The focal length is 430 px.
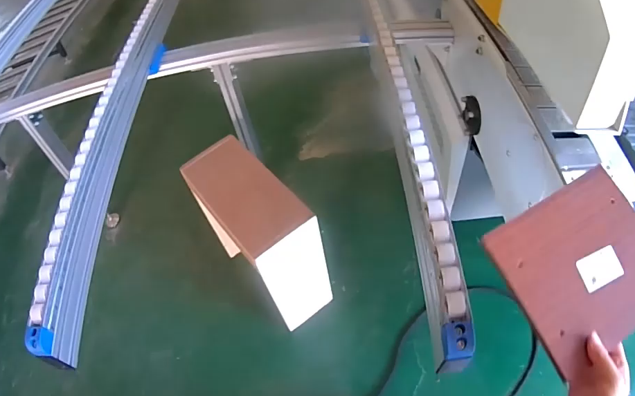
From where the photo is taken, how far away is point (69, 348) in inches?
25.46

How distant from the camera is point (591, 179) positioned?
19.08 inches

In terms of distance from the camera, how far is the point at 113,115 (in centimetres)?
93.6

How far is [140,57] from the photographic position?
1116mm

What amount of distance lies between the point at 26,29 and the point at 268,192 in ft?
5.056

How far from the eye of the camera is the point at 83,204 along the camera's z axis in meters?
0.778

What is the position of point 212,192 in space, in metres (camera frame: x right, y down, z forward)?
(-0.311, -0.018, 1.237)

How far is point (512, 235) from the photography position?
48.0 centimetres

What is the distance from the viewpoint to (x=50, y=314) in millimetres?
609

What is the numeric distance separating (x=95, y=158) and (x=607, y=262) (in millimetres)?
953

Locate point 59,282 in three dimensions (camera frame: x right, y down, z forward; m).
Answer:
(-0.467, 0.143, 0.654)

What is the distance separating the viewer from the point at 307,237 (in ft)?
3.693

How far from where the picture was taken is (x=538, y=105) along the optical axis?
0.755 m

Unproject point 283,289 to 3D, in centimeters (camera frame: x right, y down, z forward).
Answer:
(-9.7, 26.3, 119.5)
